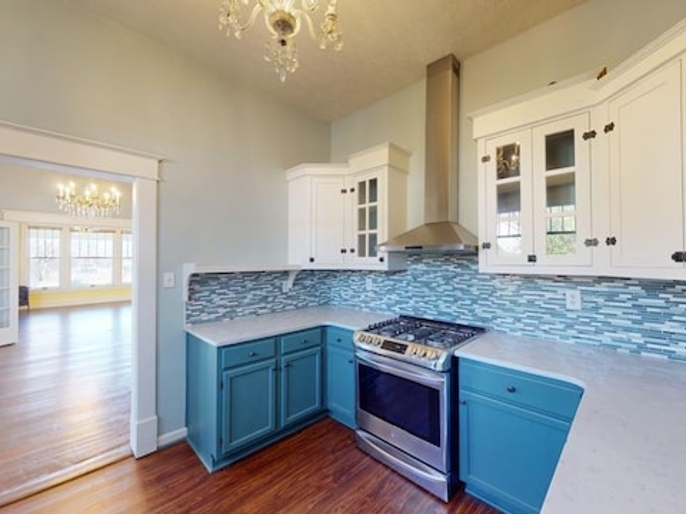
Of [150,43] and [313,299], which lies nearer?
[150,43]

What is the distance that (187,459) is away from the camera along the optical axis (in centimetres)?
232

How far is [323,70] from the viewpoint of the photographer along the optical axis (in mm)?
2678

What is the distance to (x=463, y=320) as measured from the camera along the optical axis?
8.11 feet

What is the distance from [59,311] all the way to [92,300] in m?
1.13

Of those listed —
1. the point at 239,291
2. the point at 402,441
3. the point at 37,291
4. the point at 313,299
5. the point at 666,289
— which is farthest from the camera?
the point at 37,291

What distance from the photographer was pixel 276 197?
3195 millimetres

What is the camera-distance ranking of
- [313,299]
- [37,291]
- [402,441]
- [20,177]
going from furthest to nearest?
[37,291] > [20,177] > [313,299] > [402,441]

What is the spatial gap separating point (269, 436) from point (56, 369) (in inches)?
137

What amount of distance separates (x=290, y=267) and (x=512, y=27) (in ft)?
8.40

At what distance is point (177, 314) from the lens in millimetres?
2550

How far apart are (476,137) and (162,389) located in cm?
298

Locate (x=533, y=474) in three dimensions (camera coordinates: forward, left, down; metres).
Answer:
(1.61, -1.00, 1.14)

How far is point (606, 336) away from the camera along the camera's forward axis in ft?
6.03

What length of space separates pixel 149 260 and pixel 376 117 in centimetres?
244

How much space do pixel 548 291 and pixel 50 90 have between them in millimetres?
3431

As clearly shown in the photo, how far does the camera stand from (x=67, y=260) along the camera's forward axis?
8.49 m

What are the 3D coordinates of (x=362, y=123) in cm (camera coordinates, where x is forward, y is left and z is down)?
(335, -22, -143)

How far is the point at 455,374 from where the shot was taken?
192 centimetres

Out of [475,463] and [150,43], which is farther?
[150,43]

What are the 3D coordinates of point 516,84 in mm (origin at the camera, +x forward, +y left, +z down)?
(2247, -1272, -1255)

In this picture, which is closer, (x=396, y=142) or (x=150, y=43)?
(x=150, y=43)

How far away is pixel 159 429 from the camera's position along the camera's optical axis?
243 cm
